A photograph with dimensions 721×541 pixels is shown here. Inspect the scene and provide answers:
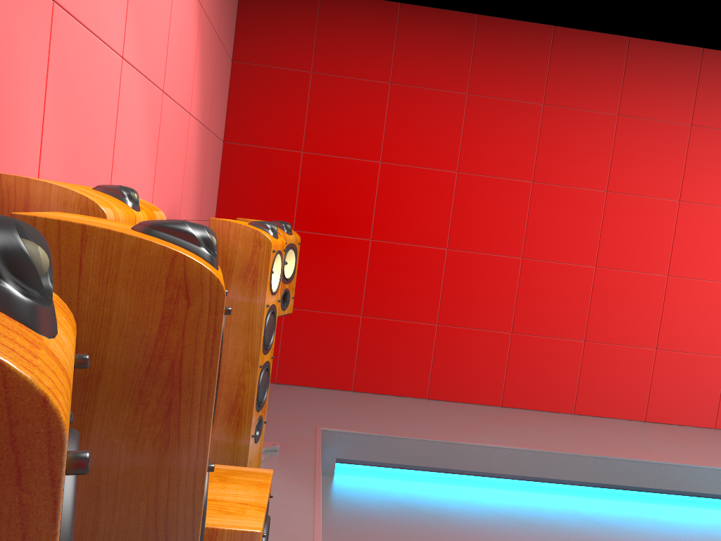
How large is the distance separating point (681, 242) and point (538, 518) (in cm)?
217

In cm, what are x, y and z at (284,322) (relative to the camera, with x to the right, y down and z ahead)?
(-49, 34, 403)

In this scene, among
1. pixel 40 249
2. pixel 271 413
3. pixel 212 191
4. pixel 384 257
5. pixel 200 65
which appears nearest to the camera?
pixel 40 249

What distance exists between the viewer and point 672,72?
13.3 ft

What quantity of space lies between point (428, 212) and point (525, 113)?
2.93ft

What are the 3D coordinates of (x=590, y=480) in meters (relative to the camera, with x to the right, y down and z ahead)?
(1.25, 1.14, 3.40)

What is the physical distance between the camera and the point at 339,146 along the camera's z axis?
156 inches

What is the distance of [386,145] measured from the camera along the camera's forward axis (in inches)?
157

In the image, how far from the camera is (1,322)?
0.84 ft

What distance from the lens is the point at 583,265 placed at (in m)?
4.12

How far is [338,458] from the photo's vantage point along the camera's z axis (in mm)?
3504

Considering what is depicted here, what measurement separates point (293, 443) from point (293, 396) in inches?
32.0

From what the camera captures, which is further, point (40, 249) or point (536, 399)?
point (536, 399)

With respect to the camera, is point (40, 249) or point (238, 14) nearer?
point (40, 249)

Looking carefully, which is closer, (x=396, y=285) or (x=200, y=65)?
(x=200, y=65)

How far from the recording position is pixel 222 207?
395 centimetres

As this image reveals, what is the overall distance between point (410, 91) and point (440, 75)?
22 cm

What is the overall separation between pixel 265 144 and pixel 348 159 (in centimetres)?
53

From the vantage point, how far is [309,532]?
2.17 meters

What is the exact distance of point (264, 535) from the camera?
149 cm

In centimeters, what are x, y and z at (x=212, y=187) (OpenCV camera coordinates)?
(-88, -50, 374)

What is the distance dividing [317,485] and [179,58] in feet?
6.11

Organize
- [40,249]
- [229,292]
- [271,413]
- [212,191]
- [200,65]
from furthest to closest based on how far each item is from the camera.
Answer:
[212,191] > [271,413] > [200,65] > [229,292] > [40,249]
